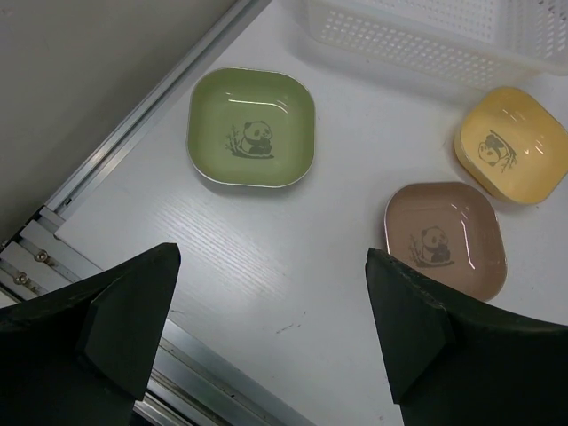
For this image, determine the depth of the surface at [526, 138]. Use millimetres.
Approximately 475 mm.
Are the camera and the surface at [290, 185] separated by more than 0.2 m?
Yes.
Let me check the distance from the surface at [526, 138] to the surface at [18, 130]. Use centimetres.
Approximately 60.1 cm.
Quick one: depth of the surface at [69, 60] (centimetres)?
Approximately 32.1 cm.
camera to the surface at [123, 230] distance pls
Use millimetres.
Approximately 381 mm.
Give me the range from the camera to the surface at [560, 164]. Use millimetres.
Approximately 450 mm.
